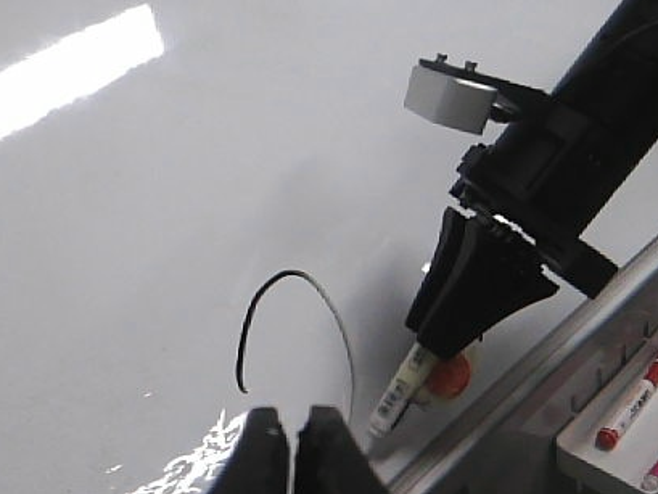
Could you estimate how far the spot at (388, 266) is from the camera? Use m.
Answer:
0.502
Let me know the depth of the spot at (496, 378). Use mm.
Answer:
507
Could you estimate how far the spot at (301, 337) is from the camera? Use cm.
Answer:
45.9
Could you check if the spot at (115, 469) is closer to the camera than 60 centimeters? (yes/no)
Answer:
Yes.
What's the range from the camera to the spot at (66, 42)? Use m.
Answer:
0.456
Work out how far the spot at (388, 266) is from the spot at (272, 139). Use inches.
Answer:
4.3
